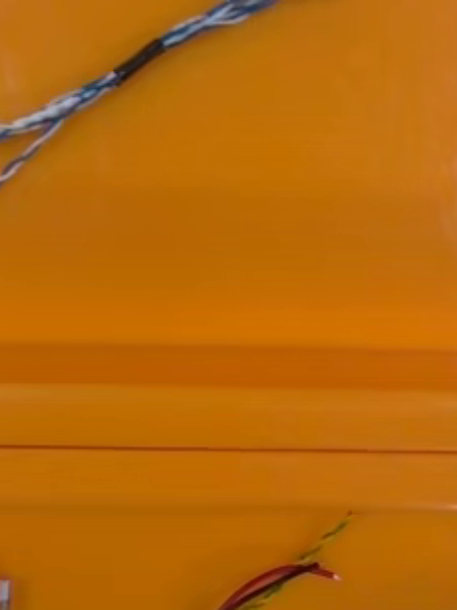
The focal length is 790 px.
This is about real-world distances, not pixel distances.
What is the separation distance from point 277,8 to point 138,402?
136 millimetres

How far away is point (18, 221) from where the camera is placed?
24.7cm

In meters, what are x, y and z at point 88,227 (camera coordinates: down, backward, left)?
(-0.024, -0.248, 0.044)

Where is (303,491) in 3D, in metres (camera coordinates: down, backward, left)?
(0.046, -0.191, -0.018)

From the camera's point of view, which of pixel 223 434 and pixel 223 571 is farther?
pixel 223 571

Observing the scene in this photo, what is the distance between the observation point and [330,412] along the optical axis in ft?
0.63

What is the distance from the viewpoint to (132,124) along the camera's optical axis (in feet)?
0.81

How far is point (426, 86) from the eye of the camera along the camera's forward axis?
0.26 m

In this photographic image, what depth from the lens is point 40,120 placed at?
0.24m

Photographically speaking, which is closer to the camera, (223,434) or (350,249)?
(223,434)

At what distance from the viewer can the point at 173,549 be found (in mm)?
253

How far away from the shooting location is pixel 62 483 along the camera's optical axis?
0.613ft

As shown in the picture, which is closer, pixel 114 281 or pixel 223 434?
pixel 223 434

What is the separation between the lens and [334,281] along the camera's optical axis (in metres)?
0.26

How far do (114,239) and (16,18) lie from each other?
74mm

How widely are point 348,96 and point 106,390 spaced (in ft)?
0.42

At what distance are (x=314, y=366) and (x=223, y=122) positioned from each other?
82 millimetres

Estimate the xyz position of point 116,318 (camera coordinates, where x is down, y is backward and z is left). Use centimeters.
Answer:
(0.5, -25.0, 3.6)

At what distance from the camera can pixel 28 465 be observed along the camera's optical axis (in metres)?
0.19

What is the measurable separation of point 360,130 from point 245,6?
0.05m

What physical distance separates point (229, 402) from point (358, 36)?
0.13m
